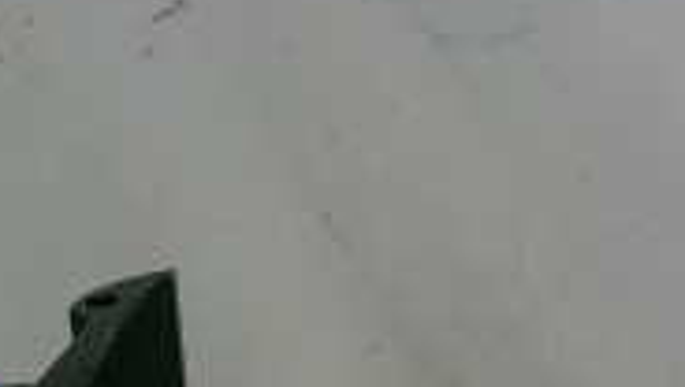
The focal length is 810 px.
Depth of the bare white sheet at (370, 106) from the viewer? about 10.7 inches
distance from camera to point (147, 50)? about 11.2 inches
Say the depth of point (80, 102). about 11.1 inches
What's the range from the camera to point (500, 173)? about 10.3 inches
